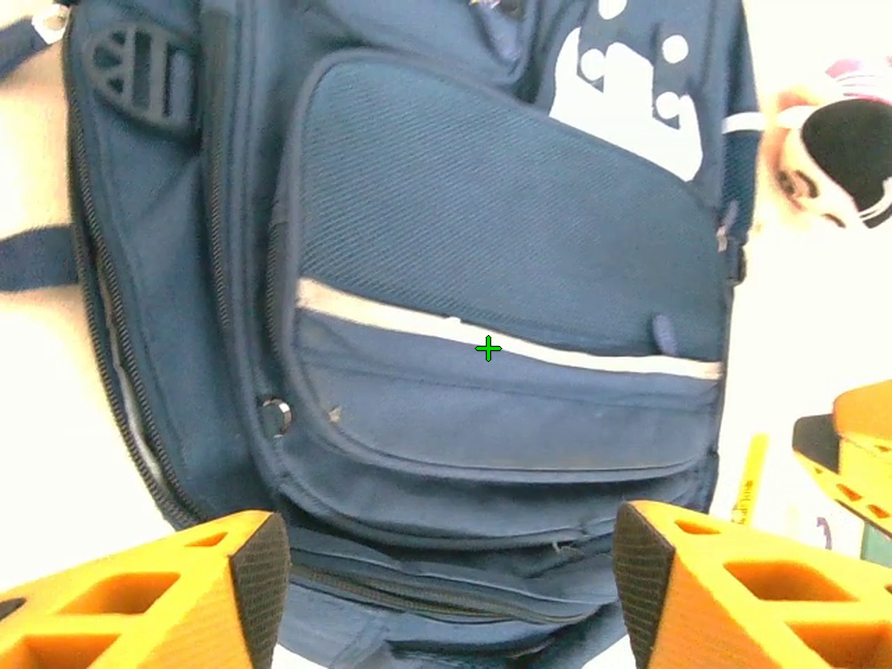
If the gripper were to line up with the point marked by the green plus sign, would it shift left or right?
right

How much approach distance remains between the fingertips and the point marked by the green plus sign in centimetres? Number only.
10.8

